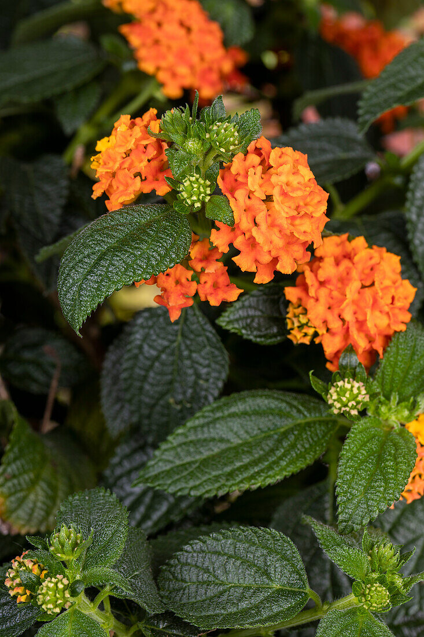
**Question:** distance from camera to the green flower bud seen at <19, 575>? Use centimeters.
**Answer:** 22.1

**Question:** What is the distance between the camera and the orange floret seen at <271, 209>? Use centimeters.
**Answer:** 23.6

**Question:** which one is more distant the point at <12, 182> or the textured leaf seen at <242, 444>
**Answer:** point at <12, 182>

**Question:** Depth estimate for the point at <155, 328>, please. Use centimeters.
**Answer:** 30.1

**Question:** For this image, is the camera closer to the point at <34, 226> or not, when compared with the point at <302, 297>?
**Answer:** no

